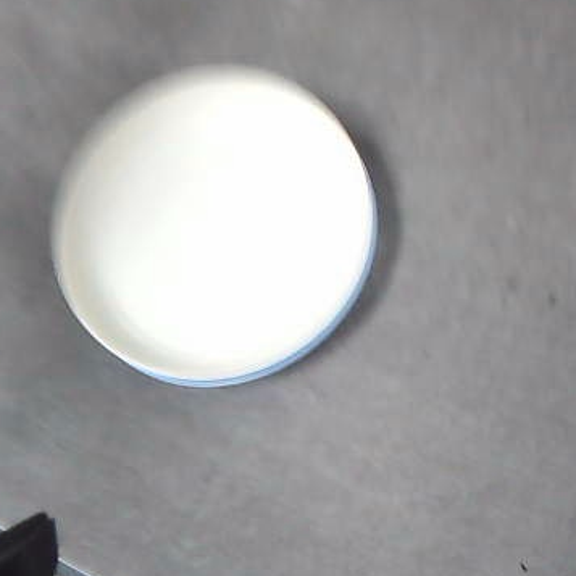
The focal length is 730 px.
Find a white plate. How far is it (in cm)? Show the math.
Pixel: (213, 218)
Edges: (99, 343), (331, 111)
Apparent size = √((331 - 99)² + (343 - 111)²) = 328 px
True size ≈ 20.8 cm
Distance from the camera = focal length · true size / apparent size = 730 · 20.8 / 328 = 46.3 cm
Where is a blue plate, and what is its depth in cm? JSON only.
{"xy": [326, 333], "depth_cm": 43.0}
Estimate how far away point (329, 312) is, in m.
0.433
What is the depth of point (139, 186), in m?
0.508
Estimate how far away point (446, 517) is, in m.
0.398
